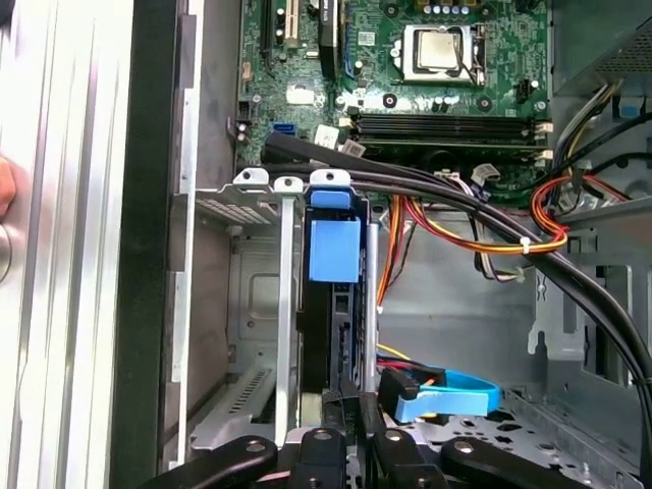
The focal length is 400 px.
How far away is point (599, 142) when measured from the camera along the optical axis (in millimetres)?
297

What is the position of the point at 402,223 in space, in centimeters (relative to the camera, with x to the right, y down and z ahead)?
(4.8, -1.7, 25.6)

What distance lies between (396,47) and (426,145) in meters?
0.098

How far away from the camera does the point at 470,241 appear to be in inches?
9.28

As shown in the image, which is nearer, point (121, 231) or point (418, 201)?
point (121, 231)

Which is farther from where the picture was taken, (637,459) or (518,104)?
(518,104)

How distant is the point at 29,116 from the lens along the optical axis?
34.1 centimetres

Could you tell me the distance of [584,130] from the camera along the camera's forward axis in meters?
0.317

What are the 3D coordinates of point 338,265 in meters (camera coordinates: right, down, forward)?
(0.005, 0.007, 0.171)

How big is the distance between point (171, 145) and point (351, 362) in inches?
4.61

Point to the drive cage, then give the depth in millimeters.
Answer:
[255, 307], 325 millimeters

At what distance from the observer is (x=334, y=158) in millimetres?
244

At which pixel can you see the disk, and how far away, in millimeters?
(336, 307), 176 millimeters

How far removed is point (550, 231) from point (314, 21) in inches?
9.39

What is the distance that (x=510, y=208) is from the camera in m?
0.319

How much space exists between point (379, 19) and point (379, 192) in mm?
168

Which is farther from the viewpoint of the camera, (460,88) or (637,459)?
(460,88)

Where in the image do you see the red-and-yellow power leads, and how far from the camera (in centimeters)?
[460,241], 24.0 centimeters

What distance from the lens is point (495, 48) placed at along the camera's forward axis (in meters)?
0.319

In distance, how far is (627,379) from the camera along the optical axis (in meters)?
0.282
